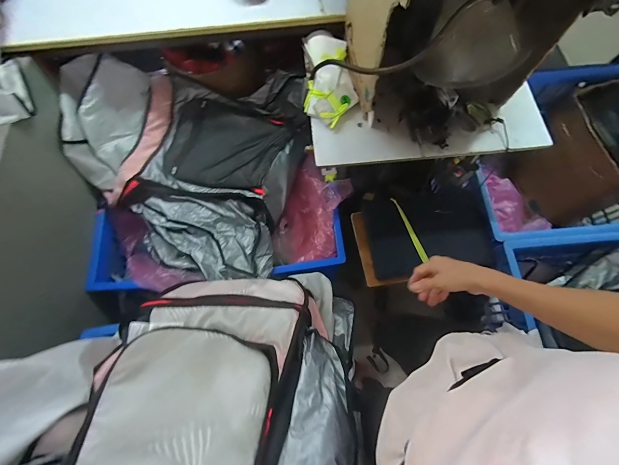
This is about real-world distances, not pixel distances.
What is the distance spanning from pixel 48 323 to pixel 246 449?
63.6 centimetres

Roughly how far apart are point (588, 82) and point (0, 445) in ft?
6.339

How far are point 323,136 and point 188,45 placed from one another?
0.672 metres

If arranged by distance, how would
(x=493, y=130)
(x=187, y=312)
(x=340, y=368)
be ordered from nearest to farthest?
1. (x=340, y=368)
2. (x=187, y=312)
3. (x=493, y=130)

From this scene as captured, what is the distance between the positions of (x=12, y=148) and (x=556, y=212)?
209.8 cm

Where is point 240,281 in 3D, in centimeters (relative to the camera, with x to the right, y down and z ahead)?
(-17.8, 12.6, 75.3)

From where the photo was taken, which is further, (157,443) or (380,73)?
(380,73)

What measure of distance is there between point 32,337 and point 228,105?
84.2 cm

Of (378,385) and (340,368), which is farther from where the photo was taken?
(378,385)

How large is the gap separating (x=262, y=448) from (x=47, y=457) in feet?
1.227

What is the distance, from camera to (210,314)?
65.3 cm

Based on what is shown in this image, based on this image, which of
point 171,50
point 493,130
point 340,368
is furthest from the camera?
point 171,50

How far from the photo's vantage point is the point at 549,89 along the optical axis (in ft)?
3.519

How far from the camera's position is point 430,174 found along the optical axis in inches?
41.53

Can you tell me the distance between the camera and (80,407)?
0.529 m

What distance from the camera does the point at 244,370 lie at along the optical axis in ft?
1.884

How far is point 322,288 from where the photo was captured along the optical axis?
2.542ft

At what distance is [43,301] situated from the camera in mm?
759

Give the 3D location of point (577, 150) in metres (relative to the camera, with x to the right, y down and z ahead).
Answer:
(0.984, -0.300, 1.072)

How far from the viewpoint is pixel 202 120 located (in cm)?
100.5

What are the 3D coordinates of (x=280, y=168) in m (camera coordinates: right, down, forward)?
(-0.090, -0.198, 0.912)

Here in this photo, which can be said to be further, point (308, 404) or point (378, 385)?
point (378, 385)

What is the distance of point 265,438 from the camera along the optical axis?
0.492 meters
